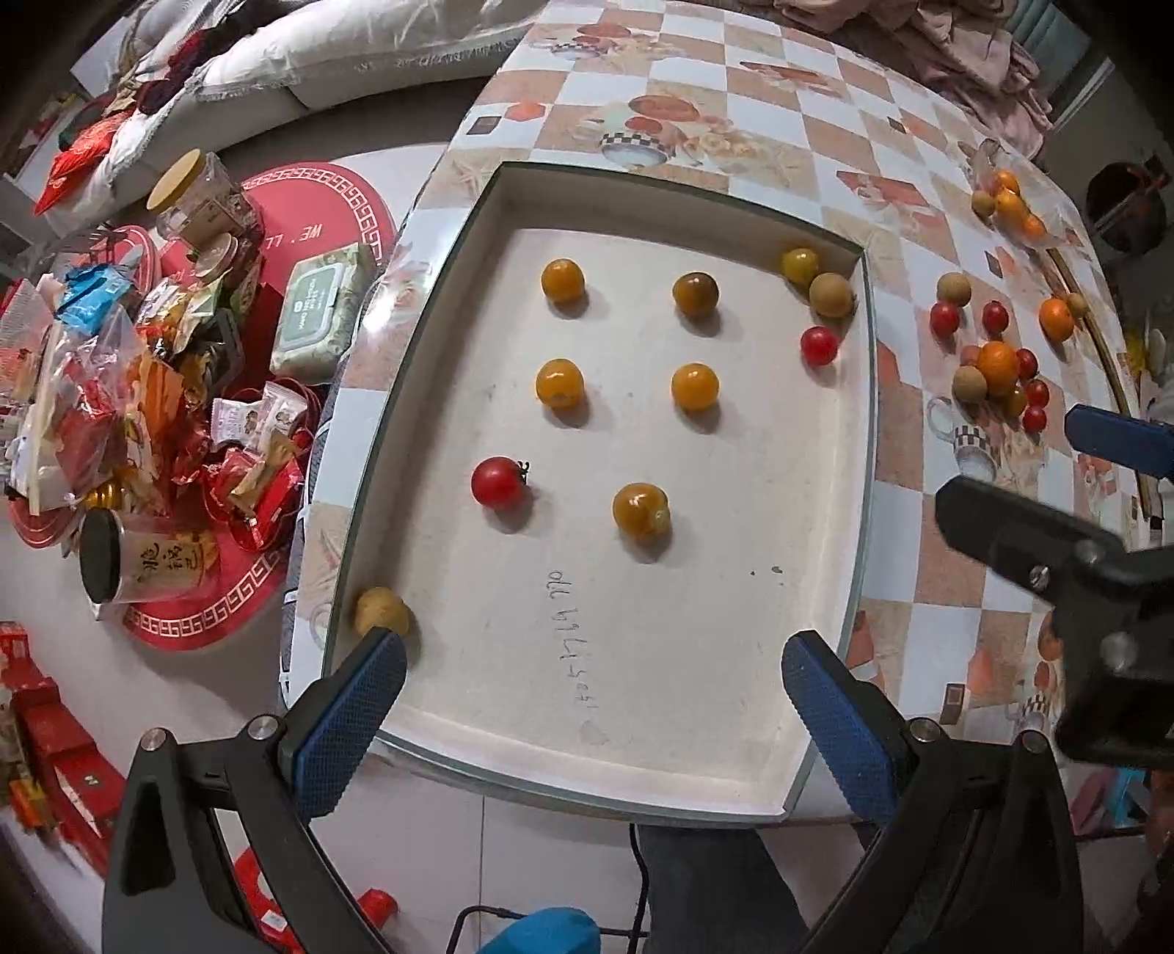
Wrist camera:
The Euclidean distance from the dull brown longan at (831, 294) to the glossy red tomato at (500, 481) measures one hundred ninety-one millimetres.
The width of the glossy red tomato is twenty-three millimetres.
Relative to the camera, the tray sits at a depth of one hundred ninety-six millimetres.
